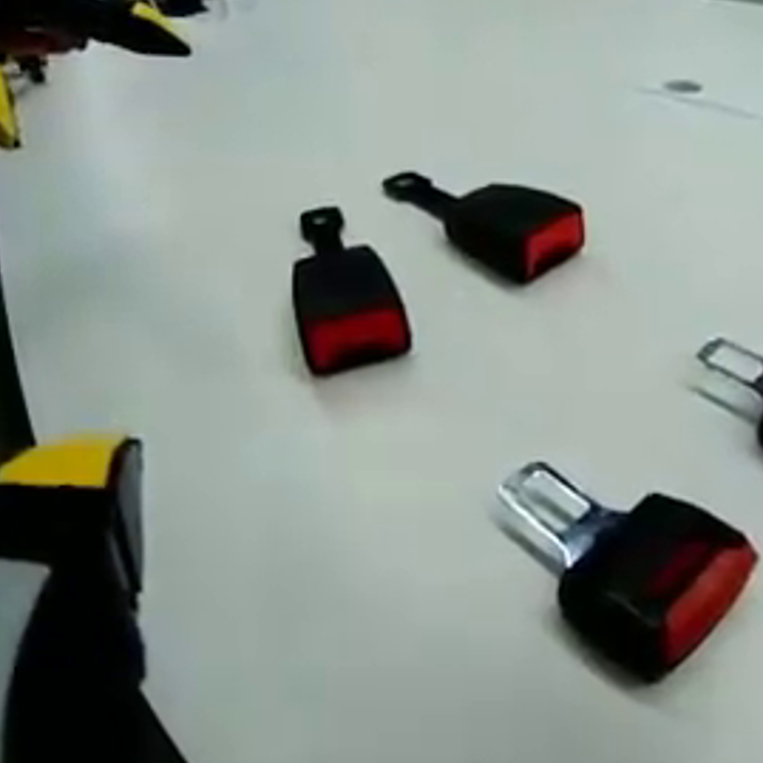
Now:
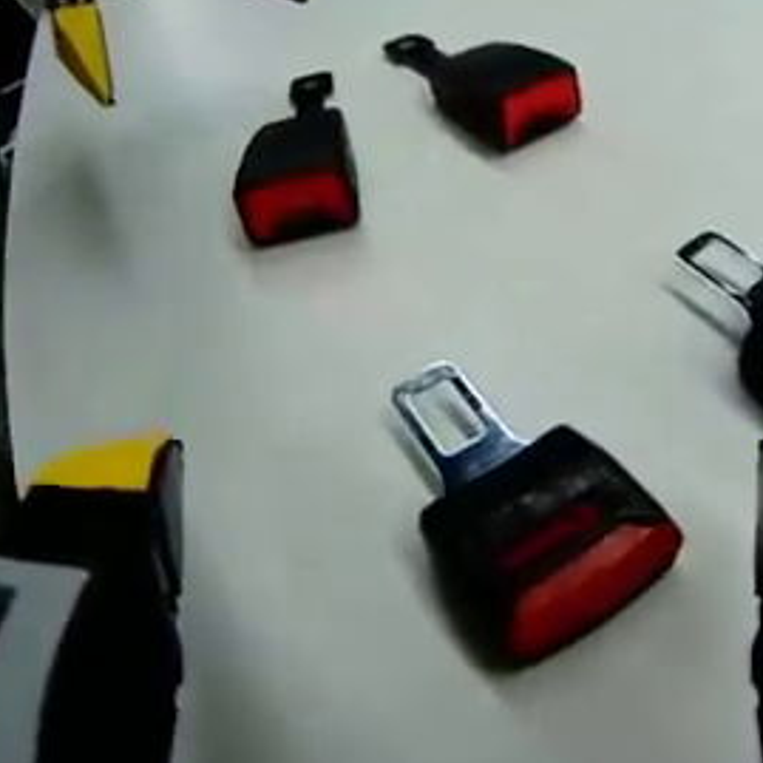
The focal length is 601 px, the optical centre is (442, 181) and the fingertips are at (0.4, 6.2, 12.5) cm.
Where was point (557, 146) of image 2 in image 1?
[568, 275]
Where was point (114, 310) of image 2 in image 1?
[187, 434]
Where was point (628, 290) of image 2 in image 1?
[657, 392]
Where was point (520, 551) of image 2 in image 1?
[656, 583]
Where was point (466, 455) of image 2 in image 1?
[576, 528]
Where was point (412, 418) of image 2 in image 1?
[520, 507]
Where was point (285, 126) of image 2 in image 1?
[315, 262]
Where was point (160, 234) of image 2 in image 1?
[210, 363]
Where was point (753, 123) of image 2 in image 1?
[726, 245]
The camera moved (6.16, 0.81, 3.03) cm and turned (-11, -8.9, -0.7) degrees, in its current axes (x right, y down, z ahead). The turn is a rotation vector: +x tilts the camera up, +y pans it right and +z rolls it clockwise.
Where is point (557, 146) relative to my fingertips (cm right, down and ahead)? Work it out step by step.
Match in image 1: (568, 275)
Lens distortion: small
With the camera's turn undone = (568, 275) rotated by (11, 8.9, 0.7) degrees = (667, 162)
Shift in x = 667 - 557 = 110 px
Pixels from centre = 667 - 442 = 225 px
Depth = (focal length * move right - pixels from centre * move ahead) / shift = (601 * 6.16 - 225 * 3.03) / 110 = (3702.16 - 681.75) / 110 = 3020.41 / 110 = 27.5 cm
Right of the camera = (x - centre x) * depth / focal length = (557 - 442) * 27.5 / 601 = 5.3 cm
Down from the camera = (y - centre y) * depth / focal length = (146 - 181) * 27.5 / 601 = -1.6 cm
From the fingertips = (right, down, depth) - fingertips = (5.3, -1.6, 27.5) - (0.4, 6.2, 12.5) = (4.9, -7.8, 15.0) cm
Between the fingers? no
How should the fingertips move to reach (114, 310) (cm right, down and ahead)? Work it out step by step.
Match in image 1: (187, 434)
Lens distortion: large, but it has little effect on this depth
With the camera's turn undone = (187, 434) rotated by (11, 8.9, 0.7) degrees = (300, 296)
Shift in x = 300 - 114 = 186 px
Pixels from centre = 300 - 442 = -142 px
Depth = (focal length * move right - pixels from centre * move ahead) / shift = (601 * 6.16 - (-142) * 3.03) / 186 = (3702.16 - (-430.26)) / 186 = 4132.42 / 186 = 22.2 cm
Right of the camera ≈ -13.8 cm
Down from the camera ≈ 5.4 cm
From the fingertips = (right, down, depth) - fingertips = (-13.8, 5.4, 22.2) - (0.4, 6.2, 12.5) = (-14.2, -0.8, 9.7) cm
Between the fingers? no
